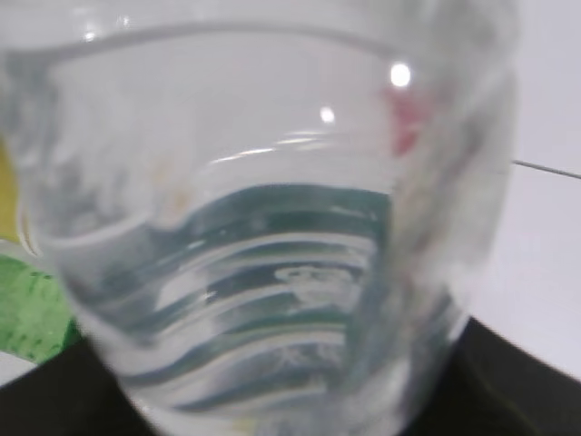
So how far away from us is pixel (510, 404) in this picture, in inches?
I'd say 2.4 inches.
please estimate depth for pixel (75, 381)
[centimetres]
Depth: 6.9 centimetres.
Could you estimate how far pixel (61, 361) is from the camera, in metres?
I'd estimate 0.075 metres.
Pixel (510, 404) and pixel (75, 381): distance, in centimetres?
Close to 6.3 centimetres.
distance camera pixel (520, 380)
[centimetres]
6.7 centimetres from the camera.
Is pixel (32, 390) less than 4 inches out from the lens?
Yes
